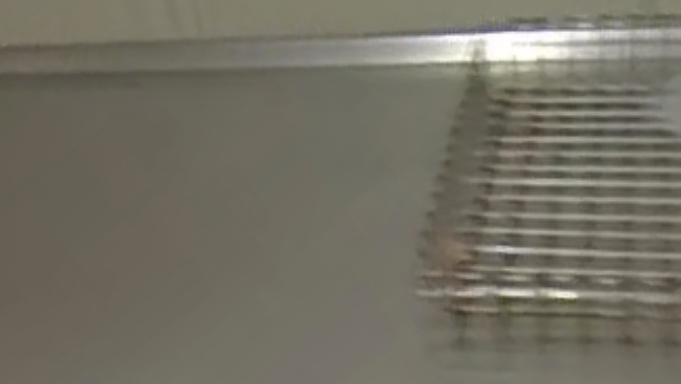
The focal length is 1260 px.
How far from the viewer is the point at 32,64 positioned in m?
1.25

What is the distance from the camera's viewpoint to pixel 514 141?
97.7cm

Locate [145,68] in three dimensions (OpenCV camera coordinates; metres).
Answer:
(-0.184, -0.117, 1.249)

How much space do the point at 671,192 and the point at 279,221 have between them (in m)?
0.51

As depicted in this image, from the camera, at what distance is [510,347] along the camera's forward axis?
2.493ft

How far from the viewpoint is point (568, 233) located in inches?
33.50

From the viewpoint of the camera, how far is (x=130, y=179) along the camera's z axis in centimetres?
131.6

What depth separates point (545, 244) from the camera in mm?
842

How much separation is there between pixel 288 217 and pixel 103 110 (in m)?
0.21

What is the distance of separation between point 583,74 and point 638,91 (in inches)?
2.32

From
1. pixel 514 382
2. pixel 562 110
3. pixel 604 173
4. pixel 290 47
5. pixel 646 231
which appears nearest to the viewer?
pixel 514 382

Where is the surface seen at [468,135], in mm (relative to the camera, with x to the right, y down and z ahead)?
(91, -41, 902)

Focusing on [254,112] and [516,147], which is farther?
[254,112]

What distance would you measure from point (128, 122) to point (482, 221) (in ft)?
1.68

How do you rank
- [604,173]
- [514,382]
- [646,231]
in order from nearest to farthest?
[514,382] → [646,231] → [604,173]

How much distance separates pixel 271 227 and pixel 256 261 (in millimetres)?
38

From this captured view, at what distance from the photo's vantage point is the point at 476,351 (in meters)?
0.77

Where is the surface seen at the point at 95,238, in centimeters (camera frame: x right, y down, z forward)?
(-25.0, 4.8, 133.7)

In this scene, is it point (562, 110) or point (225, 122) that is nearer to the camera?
point (562, 110)

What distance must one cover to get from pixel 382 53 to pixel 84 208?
353 mm

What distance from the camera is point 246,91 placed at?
1.27m

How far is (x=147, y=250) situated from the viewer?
53.30 inches
